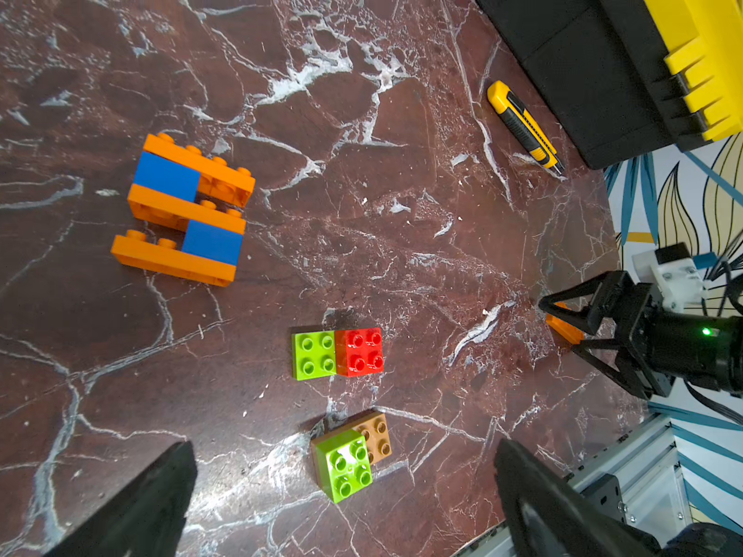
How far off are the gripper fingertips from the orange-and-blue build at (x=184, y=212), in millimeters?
about 156 mm
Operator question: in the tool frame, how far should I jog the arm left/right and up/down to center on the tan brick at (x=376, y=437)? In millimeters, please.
right 27 mm, down 133 mm
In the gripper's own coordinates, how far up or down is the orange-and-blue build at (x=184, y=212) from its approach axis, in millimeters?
up 37 mm
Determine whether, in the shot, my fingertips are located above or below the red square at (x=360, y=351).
below
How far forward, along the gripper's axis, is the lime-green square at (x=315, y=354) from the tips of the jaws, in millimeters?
about 123 mm
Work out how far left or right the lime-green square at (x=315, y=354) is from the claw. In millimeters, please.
left 21 mm
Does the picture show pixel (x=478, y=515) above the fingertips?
no
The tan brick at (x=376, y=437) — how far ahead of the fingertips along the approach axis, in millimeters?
about 108 mm
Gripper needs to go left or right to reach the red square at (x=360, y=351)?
right
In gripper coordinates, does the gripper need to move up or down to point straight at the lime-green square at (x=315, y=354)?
down
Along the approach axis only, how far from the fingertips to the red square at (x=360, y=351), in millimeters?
about 122 mm
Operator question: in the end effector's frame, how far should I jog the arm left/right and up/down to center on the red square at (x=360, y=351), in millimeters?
right 13 mm, down 63 mm
